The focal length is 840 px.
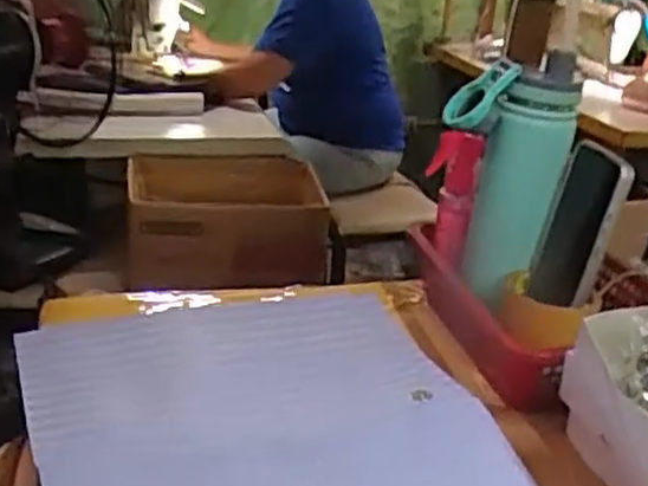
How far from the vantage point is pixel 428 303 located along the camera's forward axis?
0.815 metres

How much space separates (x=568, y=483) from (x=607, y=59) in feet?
5.813

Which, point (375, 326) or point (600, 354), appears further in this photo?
point (375, 326)

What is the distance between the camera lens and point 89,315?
29.01 inches

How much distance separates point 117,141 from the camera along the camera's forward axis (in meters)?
1.473

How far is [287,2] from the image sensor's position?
1626mm

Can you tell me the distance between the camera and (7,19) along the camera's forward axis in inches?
49.29

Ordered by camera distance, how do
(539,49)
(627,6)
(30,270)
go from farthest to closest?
(627,6) > (30,270) > (539,49)

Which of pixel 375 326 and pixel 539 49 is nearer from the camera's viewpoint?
pixel 375 326

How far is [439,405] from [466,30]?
203.5 centimetres

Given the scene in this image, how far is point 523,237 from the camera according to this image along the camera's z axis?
0.796 metres

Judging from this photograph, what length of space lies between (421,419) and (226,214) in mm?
731

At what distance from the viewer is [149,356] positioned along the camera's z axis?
2.230ft

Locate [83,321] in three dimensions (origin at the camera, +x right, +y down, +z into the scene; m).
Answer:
(-0.208, 0.067, 0.728)

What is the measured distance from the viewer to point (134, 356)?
0.682m

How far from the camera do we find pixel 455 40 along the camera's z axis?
8.072ft

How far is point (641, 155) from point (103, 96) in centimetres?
117.0

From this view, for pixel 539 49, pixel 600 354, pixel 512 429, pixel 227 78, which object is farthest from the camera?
pixel 227 78

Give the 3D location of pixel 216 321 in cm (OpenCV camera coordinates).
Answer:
(-9.3, 6.8, 73.0)

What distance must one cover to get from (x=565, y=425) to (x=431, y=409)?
0.114 meters

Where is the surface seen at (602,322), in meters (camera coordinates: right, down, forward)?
(0.186, 0.053, 0.561)

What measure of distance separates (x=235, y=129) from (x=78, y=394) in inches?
37.14

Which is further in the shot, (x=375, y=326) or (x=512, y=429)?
(x=375, y=326)
